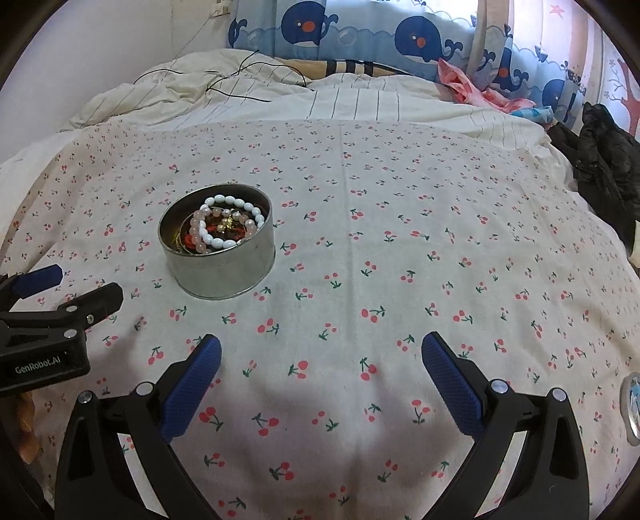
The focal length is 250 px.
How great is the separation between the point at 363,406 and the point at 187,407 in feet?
0.320

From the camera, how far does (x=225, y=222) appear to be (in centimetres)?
19.2

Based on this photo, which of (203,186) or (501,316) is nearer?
(501,316)

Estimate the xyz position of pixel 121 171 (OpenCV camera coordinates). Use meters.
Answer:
(-0.349, -0.169, 0.298)

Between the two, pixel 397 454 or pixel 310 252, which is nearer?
pixel 397 454

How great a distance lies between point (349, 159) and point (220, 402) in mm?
336

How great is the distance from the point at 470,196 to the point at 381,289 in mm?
208

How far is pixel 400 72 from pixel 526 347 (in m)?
1.088

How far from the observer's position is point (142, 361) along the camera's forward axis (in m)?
0.138

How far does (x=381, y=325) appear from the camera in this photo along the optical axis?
170 mm

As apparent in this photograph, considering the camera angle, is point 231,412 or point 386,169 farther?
point 386,169

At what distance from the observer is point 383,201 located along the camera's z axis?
0.849ft

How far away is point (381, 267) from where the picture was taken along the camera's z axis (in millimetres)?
197

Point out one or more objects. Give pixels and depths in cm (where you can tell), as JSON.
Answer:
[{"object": "white bracelet", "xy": [238, 216]}, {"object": "round silver lid", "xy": [632, 403]}, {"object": "tin", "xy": [224, 267], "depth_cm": 16.5}]

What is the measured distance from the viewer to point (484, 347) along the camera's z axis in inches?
5.97

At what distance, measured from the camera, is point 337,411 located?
12.4cm

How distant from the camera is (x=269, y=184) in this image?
0.293 m

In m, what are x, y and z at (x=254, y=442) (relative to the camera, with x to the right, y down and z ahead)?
(-0.038, 0.098, 0.110)
